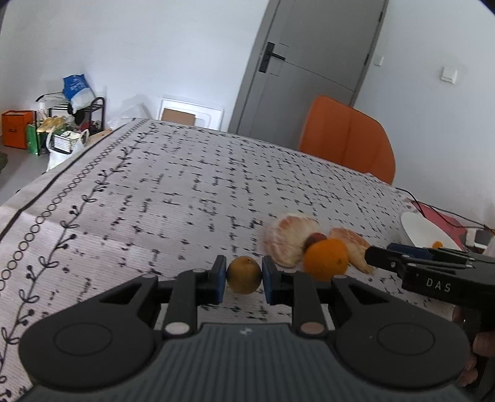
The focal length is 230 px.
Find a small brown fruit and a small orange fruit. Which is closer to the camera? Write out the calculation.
Small brown fruit: pixel (243, 271), depth ~ 12.7 cm
Small orange fruit: pixel (325, 258), depth ~ 18.6 cm
Compare the depths: 12.7 < 18.6
Closer: small brown fruit
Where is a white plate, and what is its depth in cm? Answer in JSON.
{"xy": [418, 232], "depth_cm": 32.4}
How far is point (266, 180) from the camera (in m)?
0.333
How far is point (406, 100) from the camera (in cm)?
102.2
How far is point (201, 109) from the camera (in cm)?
153.8
